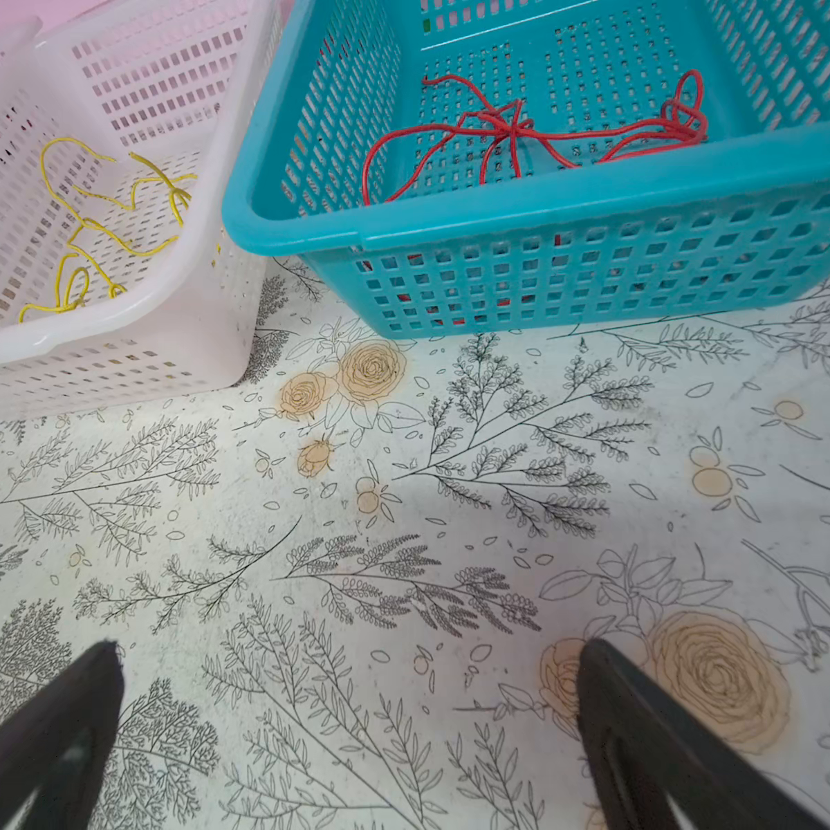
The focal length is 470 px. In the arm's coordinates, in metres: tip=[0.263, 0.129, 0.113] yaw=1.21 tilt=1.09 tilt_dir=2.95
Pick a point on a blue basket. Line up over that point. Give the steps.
Blue basket: pixel (714, 226)
Going straight down, the gripper lands at: (426, 702)
Offset right in the picture ≈ 0.119 m
Offset up in the picture ≈ 0.120 m
Picture right, in the arm's axes = (cos(yaw), sin(yaw)) = (cos(1.21), sin(1.21)) = (0.353, 0.936)
Picture up, in the arm's axes = (-sin(yaw), cos(yaw)) = (-0.936, 0.353)
Move = offset right × picture right + offset up × picture up = 0.119 × (0.353, 0.936) + 0.120 × (-0.936, 0.353) = (-0.070, 0.154) m
Target = tip + move = (0.263, 0.129) + (-0.070, 0.154) = (0.193, 0.283) m
Length of the move = √((-0.070)² + 0.154²) = 0.169 m
Lined up to begin with (within 0.02 m)? 0.169 ≥ 0.02, so no
